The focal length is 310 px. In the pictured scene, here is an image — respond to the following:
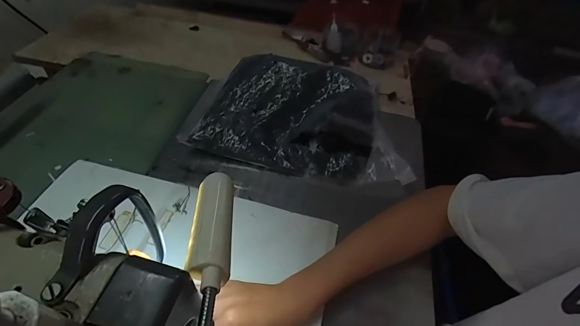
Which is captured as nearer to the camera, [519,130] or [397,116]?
[397,116]

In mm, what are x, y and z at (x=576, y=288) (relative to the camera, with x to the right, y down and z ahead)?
(220, 96, 237)

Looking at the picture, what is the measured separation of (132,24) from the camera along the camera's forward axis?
71.0cm

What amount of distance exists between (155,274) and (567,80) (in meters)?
1.194

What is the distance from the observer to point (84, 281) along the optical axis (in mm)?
134

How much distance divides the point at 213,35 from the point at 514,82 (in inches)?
36.48

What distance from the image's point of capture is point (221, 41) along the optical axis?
727 mm

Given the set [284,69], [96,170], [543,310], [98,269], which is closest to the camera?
[98,269]

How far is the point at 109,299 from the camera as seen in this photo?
0.429ft

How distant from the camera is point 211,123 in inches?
18.55

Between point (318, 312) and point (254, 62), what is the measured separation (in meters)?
0.439

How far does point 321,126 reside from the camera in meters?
0.465

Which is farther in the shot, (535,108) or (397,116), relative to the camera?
(535,108)

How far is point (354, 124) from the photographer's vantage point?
48.2 cm

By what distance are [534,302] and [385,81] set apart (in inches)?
20.12

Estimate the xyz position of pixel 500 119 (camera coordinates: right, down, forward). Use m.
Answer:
(0.629, -0.132, 0.921)

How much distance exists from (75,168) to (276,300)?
13.93 inches

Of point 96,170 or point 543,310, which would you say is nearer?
point 543,310

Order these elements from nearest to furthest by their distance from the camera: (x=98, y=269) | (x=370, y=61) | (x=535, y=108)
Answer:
1. (x=98, y=269)
2. (x=370, y=61)
3. (x=535, y=108)

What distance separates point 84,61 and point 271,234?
525 millimetres

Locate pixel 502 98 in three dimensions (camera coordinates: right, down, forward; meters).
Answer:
(0.687, -0.209, 0.996)

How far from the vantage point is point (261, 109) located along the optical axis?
1.641 ft

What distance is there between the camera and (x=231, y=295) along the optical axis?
30.6cm
